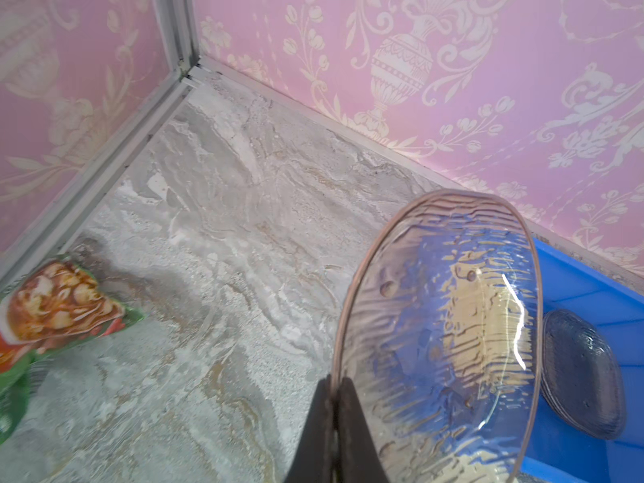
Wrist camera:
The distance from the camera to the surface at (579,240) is 20.3in.
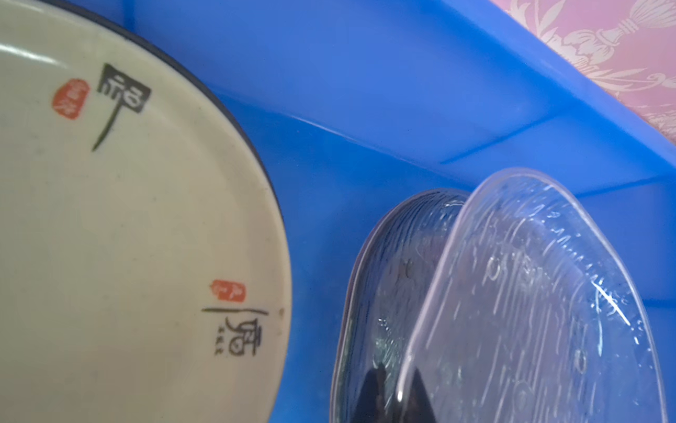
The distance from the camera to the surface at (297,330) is 6.2in.
